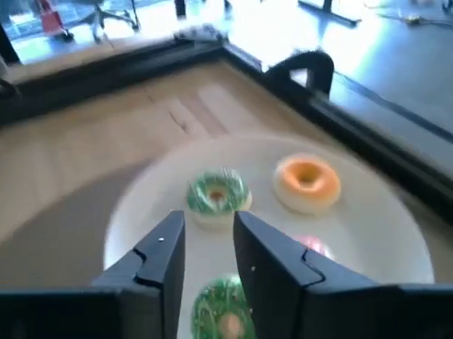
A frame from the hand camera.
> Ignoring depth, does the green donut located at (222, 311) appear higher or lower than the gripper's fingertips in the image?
lower
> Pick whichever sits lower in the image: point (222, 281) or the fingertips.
point (222, 281)
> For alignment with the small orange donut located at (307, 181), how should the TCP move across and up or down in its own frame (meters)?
0.078 meters right, 0.029 meters down
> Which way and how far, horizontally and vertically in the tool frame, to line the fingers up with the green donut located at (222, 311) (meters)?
0.008 meters right, 0.062 meters down
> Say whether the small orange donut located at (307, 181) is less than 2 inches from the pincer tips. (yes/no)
no
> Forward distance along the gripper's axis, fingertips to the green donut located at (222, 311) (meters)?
0.020 meters
